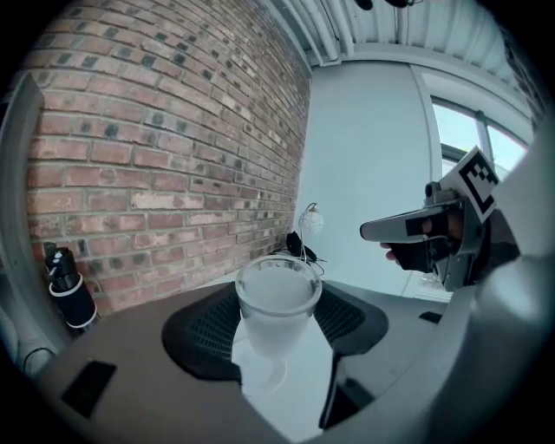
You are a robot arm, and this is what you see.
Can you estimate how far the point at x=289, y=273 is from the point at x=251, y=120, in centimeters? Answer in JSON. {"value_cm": 66.7}
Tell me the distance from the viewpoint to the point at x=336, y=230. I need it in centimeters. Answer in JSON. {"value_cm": 98.9}
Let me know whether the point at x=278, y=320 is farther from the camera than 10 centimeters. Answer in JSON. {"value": false}
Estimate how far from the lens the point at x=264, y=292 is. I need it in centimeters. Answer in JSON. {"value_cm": 7.5}
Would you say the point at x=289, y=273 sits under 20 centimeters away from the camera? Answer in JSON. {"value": true}
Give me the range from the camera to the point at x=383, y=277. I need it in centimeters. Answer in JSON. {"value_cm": 80.6}
